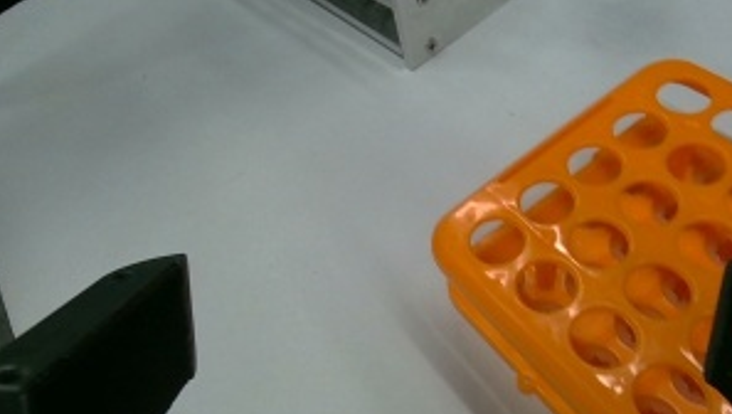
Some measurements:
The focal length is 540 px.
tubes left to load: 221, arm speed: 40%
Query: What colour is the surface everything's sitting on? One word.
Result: White
Query: Which is at less depth: the point at <501, 141> or the point at <627, 205>? Answer in a sentence.
Result: The point at <627, 205> is the nearer one.
Query: Quick one: depth of the point at <484, 279>? Roughly is fine. Answer in a sentence.
Result: I'd say 0.17 meters.
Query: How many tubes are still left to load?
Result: There are 221 tubes left to load.
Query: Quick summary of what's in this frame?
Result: An orange plastic rack with round holes sits on a white surface, with part of a metal object at the top and dark gripper fingers at the edges.
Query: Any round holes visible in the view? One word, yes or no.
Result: Yes
